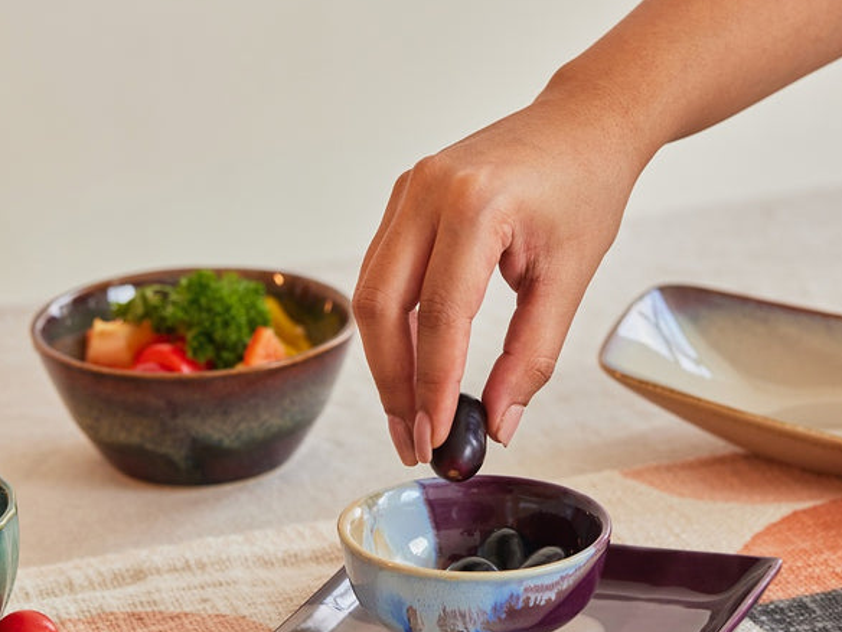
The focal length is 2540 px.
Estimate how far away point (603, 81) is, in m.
0.963
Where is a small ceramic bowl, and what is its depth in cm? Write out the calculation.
Pixel: (204, 400)
Edges: (56, 387), (332, 384)
Size in pixels = √((332 - 56)² + (387 - 384)²) = 276 px
True size ≈ 12.0 cm
Depth = focal length · true size / size in pixels = 2540 · 12.0 / 276 = 110.4 cm
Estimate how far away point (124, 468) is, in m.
1.131
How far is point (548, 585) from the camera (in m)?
0.870
